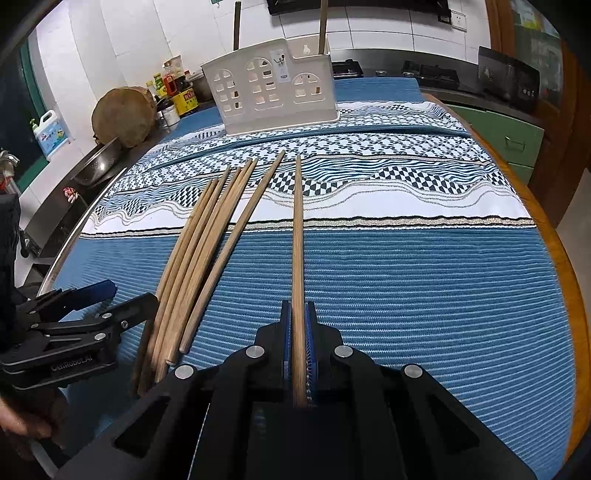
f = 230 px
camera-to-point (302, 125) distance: 0.302 m.
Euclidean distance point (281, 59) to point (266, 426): 0.374 m.
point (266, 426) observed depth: 0.092 m.
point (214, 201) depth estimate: 0.221 m.
